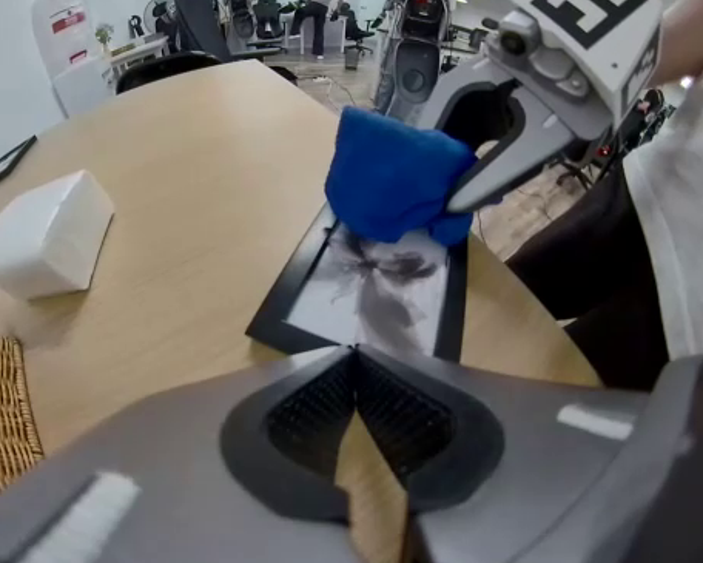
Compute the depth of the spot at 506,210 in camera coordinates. 46.7 in
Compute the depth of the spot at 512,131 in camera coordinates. 4.3 in
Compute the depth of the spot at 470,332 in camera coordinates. 5.6 in
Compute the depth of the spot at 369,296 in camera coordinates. 5.5 in
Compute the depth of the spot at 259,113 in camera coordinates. 9.9 in
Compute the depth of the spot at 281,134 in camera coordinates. 8.9 in
